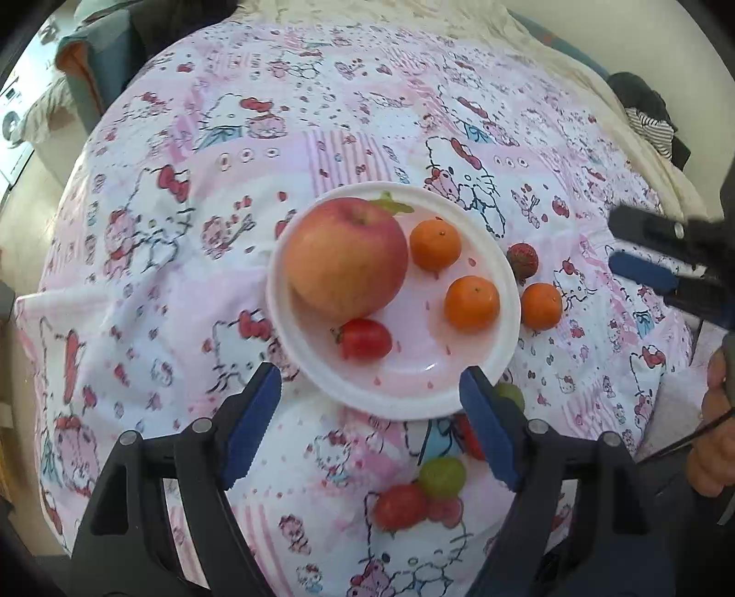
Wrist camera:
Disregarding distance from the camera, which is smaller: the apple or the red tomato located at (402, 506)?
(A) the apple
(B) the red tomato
B

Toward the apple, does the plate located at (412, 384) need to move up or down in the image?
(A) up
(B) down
A

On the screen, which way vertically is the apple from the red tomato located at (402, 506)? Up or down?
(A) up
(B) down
A

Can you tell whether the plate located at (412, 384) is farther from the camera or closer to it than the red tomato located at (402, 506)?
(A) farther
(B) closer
A

